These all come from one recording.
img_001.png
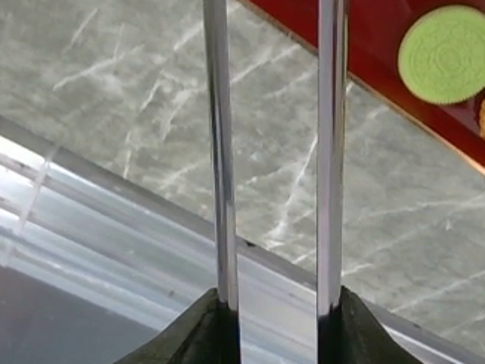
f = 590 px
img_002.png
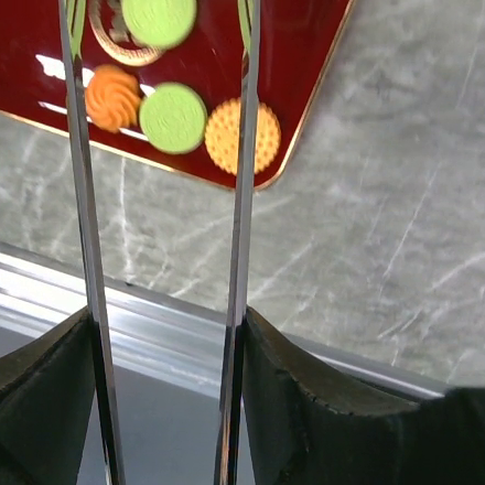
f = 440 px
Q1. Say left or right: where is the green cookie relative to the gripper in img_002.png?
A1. left

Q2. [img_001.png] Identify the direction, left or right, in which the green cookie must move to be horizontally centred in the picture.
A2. left

